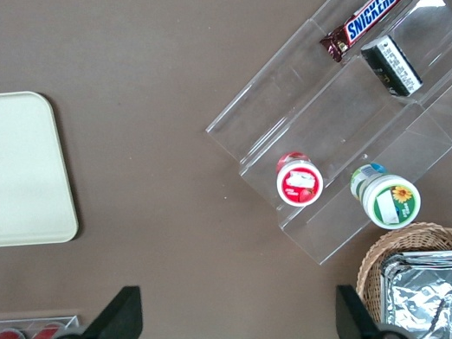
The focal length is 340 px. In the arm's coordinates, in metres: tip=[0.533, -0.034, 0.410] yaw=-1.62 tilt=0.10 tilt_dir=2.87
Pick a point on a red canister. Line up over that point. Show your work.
Red canister: pixel (300, 181)
Where the gripper would land: (260, 158)
Offset right in the image: about 0.050 m
Offset up in the image: about -0.012 m
Image right, in the arm's axes = (cos(yaw), sin(yaw)) = (cos(-1.62), sin(-1.62)) = (-0.049, -0.999)
Image up, in the arm's axes = (-sin(yaw), cos(yaw)) = (0.999, -0.049)
Move = offset right * image right + offset up * image up = 0.050 * (-0.049, -0.999) + (-0.012) * (0.999, -0.049) = (-0.014, -0.049) m
Goal = tip + move = (0.533, -0.034) + (-0.014, -0.049) = (0.519, -0.083) m
Length of the move = sqrt((-0.014)^2 + (-0.049)^2) = 0.051 m
Lined up before the move (within 0.02 m)? 0.051 >= 0.02, so no
